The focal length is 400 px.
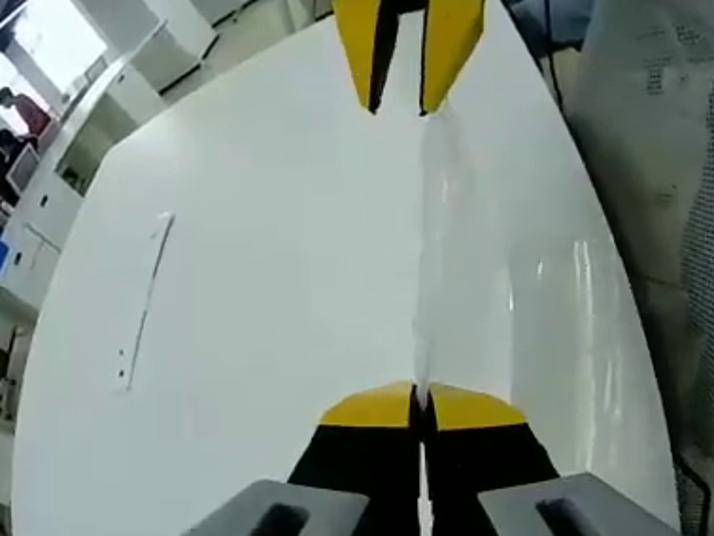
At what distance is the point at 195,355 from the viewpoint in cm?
43.9

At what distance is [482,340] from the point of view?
287 millimetres

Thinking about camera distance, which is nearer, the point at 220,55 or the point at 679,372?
the point at 679,372

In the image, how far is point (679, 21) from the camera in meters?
0.163

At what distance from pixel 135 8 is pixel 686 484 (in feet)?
16.370

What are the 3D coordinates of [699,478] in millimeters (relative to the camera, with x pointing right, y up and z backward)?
(212, -156, -165)

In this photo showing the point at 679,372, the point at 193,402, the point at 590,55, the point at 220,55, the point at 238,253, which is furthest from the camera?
the point at 220,55

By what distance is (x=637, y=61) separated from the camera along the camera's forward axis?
217mm

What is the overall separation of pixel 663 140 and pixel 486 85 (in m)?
0.238

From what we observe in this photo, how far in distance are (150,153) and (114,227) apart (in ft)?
0.702

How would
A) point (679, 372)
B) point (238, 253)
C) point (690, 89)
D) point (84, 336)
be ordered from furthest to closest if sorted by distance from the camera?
point (84, 336), point (238, 253), point (679, 372), point (690, 89)

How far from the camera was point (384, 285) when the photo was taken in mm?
354

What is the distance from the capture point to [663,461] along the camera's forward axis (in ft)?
0.588

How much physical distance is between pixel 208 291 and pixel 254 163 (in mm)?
204

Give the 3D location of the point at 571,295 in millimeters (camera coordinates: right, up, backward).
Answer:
(155, -25, -264)

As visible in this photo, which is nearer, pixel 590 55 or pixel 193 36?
pixel 590 55

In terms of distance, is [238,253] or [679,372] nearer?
[679,372]

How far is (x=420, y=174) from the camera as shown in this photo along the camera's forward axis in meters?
0.392

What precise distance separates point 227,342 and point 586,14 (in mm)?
875

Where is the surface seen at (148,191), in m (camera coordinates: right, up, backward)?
(-0.434, 0.137, -0.738)

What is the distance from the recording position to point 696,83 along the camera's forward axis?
6.67 inches

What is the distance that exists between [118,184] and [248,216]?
627 mm

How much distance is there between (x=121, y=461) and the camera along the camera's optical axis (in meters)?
0.427
